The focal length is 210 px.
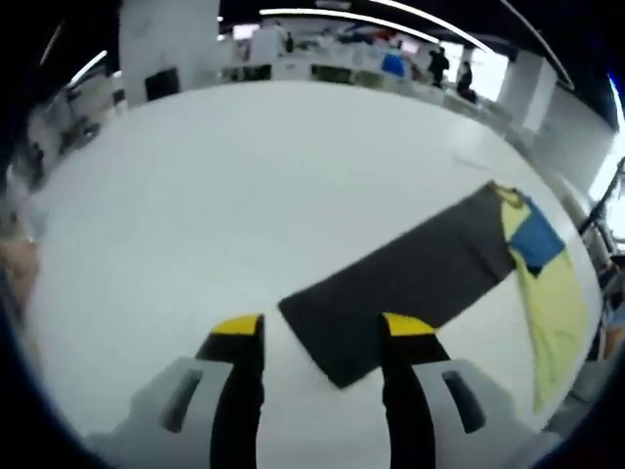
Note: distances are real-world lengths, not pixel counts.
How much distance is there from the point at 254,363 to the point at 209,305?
0.331ft

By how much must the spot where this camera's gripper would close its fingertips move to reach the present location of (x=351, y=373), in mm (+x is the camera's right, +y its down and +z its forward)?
(25, 57, 1)

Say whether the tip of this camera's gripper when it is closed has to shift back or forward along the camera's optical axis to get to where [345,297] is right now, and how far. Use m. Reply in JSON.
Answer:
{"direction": "forward", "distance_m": 0.042}

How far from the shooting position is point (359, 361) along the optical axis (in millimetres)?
132

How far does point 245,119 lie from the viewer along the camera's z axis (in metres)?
0.39

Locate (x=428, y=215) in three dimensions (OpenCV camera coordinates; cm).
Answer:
(14.0, -1.7, 24.3)

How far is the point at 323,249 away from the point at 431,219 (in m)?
0.15

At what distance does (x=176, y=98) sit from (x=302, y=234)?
933mm

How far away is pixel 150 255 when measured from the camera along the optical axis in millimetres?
168

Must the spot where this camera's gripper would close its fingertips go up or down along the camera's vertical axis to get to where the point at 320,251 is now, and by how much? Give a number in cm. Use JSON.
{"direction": "up", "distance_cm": 2.9}

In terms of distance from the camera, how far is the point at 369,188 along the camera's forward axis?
0.869ft

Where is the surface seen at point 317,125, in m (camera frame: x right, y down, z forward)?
(-0.005, -0.210, 0.386)

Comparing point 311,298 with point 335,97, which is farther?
point 335,97

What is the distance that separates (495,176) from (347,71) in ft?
9.79

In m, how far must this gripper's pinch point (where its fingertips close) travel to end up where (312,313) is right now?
0.04

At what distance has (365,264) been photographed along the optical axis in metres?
0.19

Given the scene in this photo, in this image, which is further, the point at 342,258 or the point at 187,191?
the point at 187,191

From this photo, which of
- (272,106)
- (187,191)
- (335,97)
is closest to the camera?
(187,191)

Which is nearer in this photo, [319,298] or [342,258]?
[319,298]

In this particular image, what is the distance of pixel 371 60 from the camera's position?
164.9 cm

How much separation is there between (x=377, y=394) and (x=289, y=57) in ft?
8.20

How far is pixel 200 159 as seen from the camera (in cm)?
28.2

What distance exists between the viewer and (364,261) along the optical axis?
191mm

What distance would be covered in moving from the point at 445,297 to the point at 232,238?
0.22 m

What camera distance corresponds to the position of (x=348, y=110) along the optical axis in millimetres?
476

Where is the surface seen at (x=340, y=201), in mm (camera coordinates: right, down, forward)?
(24, -32, 241)

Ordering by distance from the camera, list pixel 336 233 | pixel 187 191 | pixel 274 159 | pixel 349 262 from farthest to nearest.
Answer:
1. pixel 274 159
2. pixel 187 191
3. pixel 336 233
4. pixel 349 262
